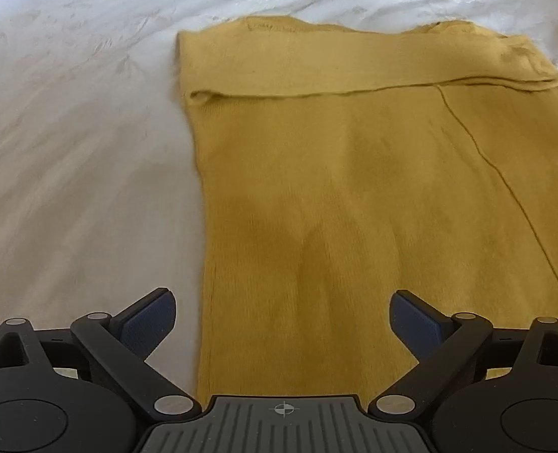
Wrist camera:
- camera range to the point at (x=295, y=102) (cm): 27.5
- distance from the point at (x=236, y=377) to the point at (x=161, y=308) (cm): 5.1
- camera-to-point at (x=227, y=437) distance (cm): 5.5
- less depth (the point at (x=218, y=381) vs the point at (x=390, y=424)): point at (x=390, y=424)
